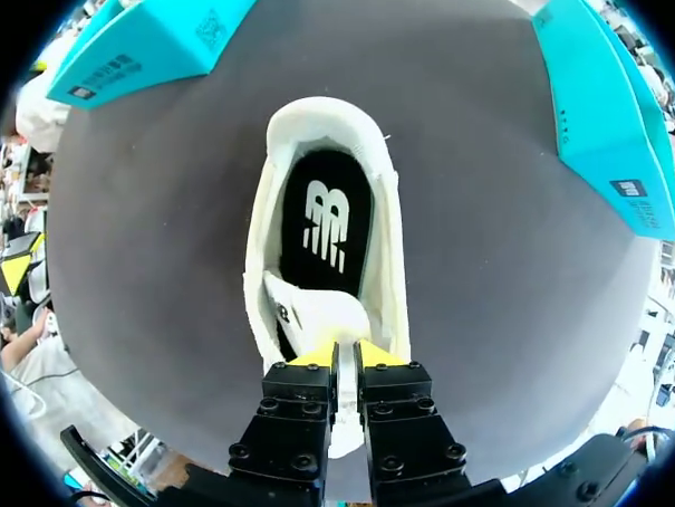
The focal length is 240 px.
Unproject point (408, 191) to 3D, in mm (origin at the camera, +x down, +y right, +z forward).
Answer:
(-52, 60, 186)

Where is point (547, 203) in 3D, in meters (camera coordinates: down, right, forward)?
(-0.056, 0.230, 0.178)

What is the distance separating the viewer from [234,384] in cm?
22.2

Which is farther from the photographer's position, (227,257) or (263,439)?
(227,257)

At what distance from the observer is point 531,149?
171 millimetres

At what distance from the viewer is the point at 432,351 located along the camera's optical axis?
20.6 cm

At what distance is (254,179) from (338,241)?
0.100 meters

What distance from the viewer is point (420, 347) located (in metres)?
0.206

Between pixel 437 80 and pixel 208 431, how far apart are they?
0.538m

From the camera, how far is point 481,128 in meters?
0.173

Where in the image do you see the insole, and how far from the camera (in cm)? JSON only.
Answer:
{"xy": [327, 231], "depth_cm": 15.4}

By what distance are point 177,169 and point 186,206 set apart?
0.142 feet

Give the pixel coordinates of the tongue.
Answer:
(311, 316)

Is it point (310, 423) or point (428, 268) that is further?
point (428, 268)

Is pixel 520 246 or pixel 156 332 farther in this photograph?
pixel 156 332

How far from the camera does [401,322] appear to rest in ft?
0.372

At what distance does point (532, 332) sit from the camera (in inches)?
7.83

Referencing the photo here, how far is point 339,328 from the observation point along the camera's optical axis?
117 mm

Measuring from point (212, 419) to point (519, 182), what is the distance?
0.478m
